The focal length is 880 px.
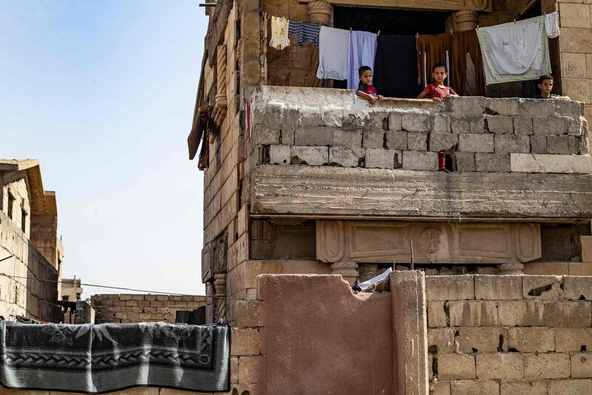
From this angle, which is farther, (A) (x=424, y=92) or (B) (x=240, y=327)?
(A) (x=424, y=92)

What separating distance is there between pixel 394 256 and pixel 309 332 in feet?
15.9

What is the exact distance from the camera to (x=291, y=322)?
9016 millimetres

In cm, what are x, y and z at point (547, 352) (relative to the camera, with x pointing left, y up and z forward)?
(-276, -170, 964)

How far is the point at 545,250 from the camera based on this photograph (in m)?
14.2

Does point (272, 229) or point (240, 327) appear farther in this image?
point (272, 229)

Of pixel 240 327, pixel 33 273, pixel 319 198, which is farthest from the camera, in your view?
pixel 33 273

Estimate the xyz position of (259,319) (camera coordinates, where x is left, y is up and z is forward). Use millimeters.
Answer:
(376, -1244, 9008)

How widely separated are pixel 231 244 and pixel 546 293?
6.67 m

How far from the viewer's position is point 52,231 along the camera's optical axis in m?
24.9

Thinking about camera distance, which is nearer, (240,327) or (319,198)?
(240,327)

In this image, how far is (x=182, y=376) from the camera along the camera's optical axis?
878 cm

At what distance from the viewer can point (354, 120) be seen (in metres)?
13.6

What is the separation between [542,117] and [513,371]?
5.72 m

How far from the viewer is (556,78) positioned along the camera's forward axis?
14742 mm

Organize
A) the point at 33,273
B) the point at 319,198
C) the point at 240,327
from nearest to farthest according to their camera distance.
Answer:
1. the point at 240,327
2. the point at 319,198
3. the point at 33,273

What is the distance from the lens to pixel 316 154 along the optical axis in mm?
13281

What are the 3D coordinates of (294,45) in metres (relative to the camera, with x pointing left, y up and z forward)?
(0.02, 2.64, 15.27)

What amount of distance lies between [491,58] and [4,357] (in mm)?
9777

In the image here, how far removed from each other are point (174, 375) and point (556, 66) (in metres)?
9.08

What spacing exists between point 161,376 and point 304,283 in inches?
67.7

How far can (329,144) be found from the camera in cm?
1338

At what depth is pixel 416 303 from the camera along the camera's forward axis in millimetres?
9195
